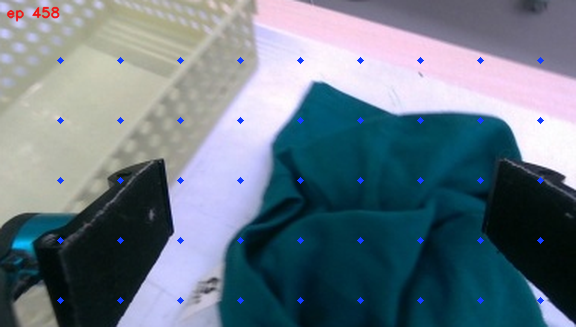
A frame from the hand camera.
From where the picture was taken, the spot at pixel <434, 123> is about 15.3 cm away.
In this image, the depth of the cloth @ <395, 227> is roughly 12.9 cm.
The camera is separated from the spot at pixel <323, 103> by 28.8 cm.
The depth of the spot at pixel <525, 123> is 27.3 cm.
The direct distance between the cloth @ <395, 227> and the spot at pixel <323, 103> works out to 17.7 cm.
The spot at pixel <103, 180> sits 19.3 cm from the camera.
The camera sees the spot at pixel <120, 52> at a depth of 34.0 cm.
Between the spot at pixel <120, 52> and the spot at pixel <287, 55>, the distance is 17.4 cm.
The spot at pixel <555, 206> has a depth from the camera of 6.8 cm.
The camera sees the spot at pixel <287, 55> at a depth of 32.7 cm.
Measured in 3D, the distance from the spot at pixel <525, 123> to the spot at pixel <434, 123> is 17.8 cm.
